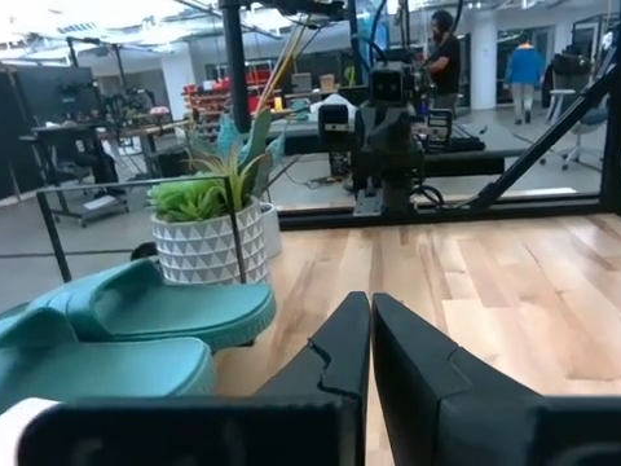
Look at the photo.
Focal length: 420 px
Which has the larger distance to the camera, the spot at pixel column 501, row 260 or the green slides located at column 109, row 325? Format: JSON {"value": "spot at pixel column 501, row 260"}
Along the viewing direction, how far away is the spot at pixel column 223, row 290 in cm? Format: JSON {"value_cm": 44.4}
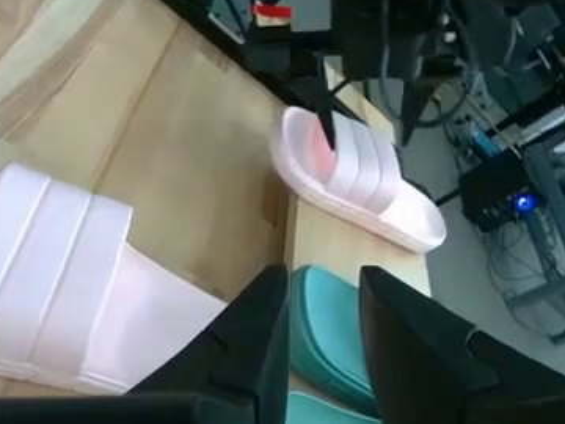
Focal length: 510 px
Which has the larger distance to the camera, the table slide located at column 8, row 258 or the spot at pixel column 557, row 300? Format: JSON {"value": "spot at pixel column 557, row 300"}
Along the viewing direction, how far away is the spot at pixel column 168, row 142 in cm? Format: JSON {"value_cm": 43.7}
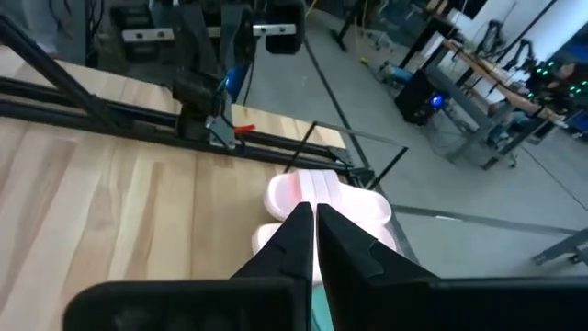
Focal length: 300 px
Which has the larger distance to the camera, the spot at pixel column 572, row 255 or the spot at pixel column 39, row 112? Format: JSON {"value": "spot at pixel column 572, row 255"}
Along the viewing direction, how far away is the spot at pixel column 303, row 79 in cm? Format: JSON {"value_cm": 311.1}
